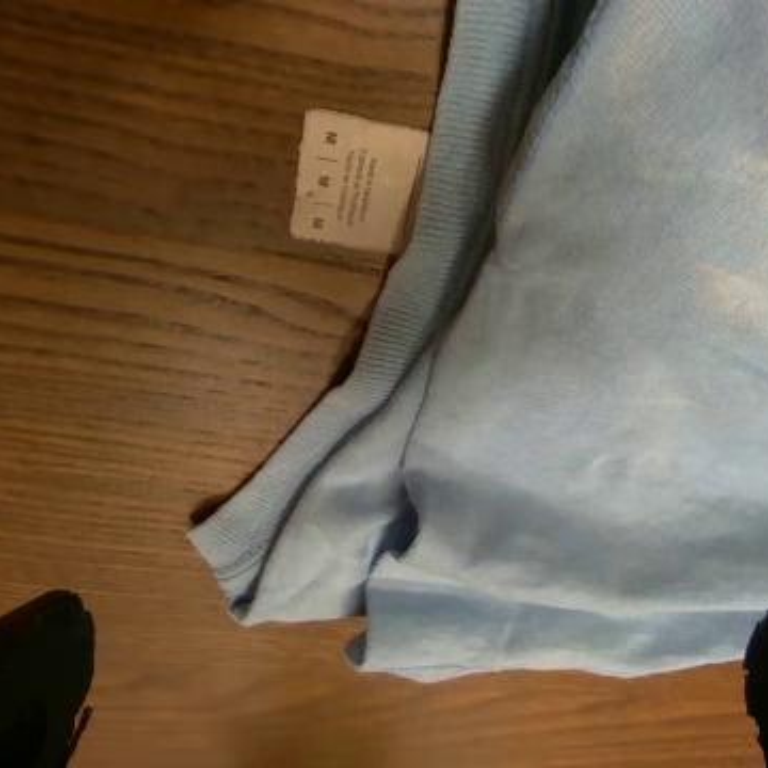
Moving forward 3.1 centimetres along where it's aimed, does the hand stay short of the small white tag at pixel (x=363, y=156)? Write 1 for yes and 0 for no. 1
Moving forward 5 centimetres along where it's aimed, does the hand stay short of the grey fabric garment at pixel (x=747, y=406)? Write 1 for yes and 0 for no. 1
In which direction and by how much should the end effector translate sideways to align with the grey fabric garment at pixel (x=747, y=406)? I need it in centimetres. Estimate: 8.7 centimetres to the right.
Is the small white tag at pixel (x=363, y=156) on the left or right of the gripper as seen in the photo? It's left for the small white tag at pixel (x=363, y=156).
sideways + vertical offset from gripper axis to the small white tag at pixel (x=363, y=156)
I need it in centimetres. The sideways and vertical offset from the gripper's axis to the small white tag at pixel (x=363, y=156) is 1.1 centimetres to the left and 5.3 centimetres up.
